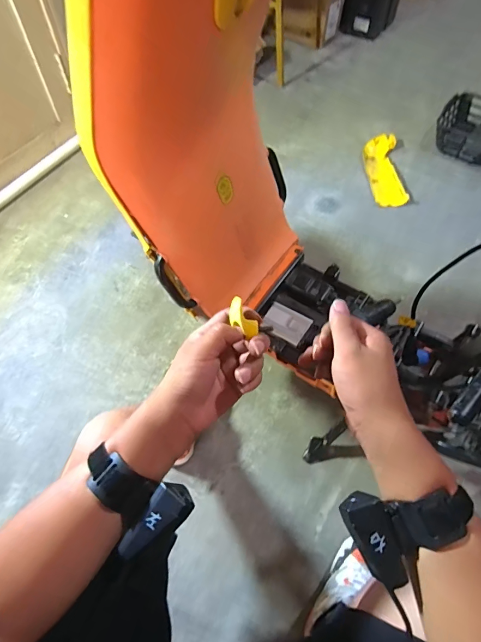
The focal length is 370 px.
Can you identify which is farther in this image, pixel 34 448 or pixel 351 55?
pixel 351 55

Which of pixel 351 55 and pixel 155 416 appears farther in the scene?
pixel 351 55

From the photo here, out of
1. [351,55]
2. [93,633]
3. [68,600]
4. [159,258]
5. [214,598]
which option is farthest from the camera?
[351,55]

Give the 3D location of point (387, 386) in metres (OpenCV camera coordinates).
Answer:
(0.125, 0.056, 0.314)

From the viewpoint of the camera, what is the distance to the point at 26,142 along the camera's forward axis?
1.228m

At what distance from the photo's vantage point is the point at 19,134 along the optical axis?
1.203 m

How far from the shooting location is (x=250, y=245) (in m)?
0.729

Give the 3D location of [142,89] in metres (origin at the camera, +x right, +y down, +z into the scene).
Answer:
(-0.100, -0.235, 0.377)

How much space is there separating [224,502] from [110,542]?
1.666 ft

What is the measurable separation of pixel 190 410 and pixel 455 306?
1.009 m

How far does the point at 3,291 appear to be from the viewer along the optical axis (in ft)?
3.444

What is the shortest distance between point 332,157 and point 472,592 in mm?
1494

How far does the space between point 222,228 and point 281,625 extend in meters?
0.732

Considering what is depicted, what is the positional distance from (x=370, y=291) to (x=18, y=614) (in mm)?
995

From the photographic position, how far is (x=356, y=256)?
116.6 centimetres

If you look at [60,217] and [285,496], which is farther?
[60,217]

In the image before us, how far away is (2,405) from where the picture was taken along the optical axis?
87.4 centimetres

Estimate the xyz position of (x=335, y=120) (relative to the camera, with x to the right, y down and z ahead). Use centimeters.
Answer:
(42.3, -89.4, 165.7)

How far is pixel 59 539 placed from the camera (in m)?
0.302

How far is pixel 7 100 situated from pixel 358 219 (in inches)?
46.53

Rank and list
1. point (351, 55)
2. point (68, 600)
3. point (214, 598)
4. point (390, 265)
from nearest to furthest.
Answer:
point (68, 600), point (214, 598), point (390, 265), point (351, 55)

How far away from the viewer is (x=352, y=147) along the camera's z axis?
5.046ft

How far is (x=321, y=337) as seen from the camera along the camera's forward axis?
367 millimetres
